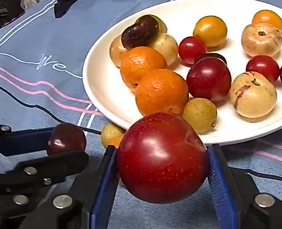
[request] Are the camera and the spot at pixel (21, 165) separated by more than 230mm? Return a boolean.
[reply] false
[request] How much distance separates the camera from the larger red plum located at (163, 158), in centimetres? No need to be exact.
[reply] 10
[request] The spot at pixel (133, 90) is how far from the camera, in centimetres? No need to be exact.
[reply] 25
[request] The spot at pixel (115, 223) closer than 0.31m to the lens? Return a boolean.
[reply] true
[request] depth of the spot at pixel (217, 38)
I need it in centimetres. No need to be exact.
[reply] 27
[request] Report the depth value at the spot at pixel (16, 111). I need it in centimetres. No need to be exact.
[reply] 29
